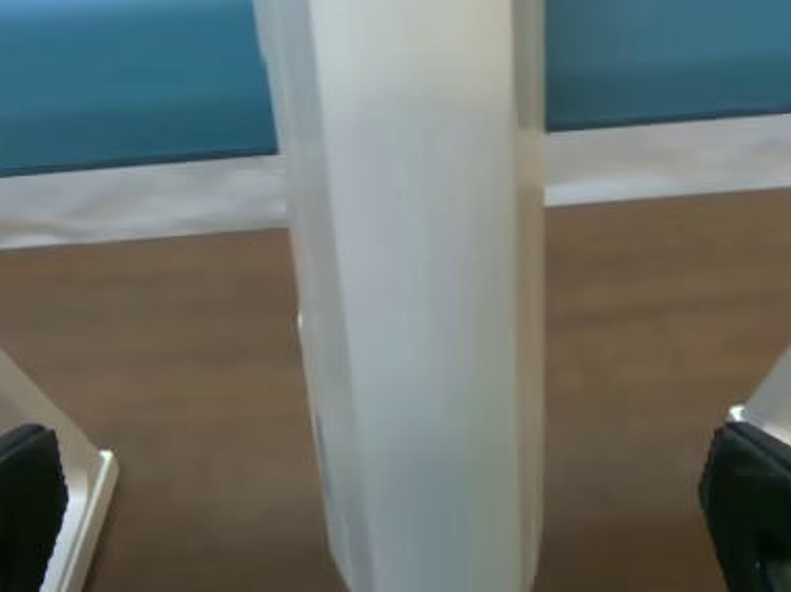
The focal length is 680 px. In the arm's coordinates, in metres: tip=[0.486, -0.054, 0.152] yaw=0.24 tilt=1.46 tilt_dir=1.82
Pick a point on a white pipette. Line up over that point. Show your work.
White pipette: pixel (417, 220)
Going straight down, the gripper lands: below the image
Gap right in the image ≈ 0.007 m
Gap up in the image ≈ -0.010 m (measured parallel to the ground, though from here the point appears above the landing spot)
Image right, in the arm's axes = (cos(yaw), sin(yaw)) = (cos(0.24), sin(0.24)) = (0.971, 0.238)
Image up, in the arm's axes = (-sin(yaw), cos(yaw)) = (-0.238, 0.971)
Move = gap right × image right + gap up × image up = 0.007 × (0.971, 0.238) + (-0.010) × (-0.238, 0.971) = (0.009, -0.008) m
Goal = tip + move = (0.486, -0.054) + (0.009, -0.008) = (0.495, -0.062) m
Distance to move = √(0.009² + (-0.008)²) = 0.012 m
Lined up before the move (within 0.02 m)? 0.012 < 0.02, so yes
